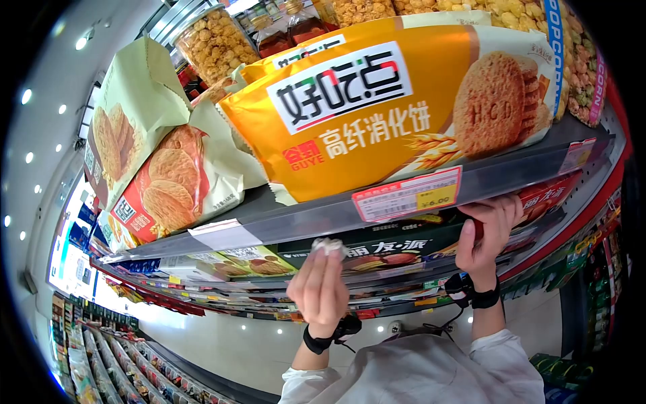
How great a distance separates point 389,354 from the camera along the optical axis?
35.9cm

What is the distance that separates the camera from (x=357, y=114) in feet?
0.296

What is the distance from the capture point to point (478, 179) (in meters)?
0.113

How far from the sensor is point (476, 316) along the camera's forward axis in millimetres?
242

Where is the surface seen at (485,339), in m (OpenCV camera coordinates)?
(0.282, 0.229, 0.215)

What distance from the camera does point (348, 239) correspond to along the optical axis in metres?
0.219

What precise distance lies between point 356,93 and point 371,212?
0.265ft

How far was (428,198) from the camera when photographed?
125 millimetres

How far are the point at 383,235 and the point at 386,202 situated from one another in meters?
0.094

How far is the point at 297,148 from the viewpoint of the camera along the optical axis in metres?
0.104

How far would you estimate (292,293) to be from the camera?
21.1cm

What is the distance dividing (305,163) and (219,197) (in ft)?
0.345

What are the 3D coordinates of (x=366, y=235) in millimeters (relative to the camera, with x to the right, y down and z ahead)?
(48, 31, 215)

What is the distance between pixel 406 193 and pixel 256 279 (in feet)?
1.087

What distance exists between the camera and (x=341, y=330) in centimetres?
30.5

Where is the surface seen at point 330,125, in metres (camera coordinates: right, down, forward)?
(0.004, -0.039, 0.094)
